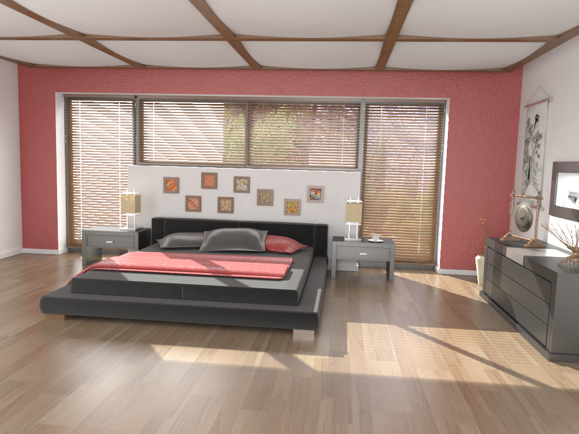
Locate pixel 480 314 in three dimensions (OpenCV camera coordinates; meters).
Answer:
(1.70, 0.86, 4.44)

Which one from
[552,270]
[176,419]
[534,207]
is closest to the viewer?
[176,419]

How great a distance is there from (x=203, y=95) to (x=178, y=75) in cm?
38

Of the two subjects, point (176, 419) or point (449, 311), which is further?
point (449, 311)

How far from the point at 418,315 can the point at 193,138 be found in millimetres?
3644

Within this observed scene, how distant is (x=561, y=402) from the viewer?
9.18 feet

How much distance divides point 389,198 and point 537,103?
194 cm

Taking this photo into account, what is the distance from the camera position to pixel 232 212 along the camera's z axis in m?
6.19

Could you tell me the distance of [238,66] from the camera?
582 centimetres

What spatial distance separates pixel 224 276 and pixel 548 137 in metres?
3.46

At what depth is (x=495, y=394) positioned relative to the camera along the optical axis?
9.40ft

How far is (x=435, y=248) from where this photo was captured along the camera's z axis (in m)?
6.29

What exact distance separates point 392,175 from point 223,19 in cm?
319

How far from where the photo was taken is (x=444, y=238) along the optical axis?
239 inches

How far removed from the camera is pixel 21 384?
282 centimetres

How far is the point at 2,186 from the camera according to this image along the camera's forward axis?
622cm

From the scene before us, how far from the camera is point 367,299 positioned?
4838mm

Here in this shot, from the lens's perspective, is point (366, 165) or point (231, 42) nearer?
point (231, 42)

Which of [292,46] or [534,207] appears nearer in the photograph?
[292,46]

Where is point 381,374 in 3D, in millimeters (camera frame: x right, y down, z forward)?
(567, 974, 3092)

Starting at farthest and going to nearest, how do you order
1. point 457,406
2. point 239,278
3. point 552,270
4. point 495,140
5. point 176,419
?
point 495,140 > point 239,278 > point 552,270 > point 457,406 > point 176,419

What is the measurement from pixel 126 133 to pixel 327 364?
4.54 metres

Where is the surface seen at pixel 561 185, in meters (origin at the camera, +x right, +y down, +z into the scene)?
(2.55, -0.30, 4.71)
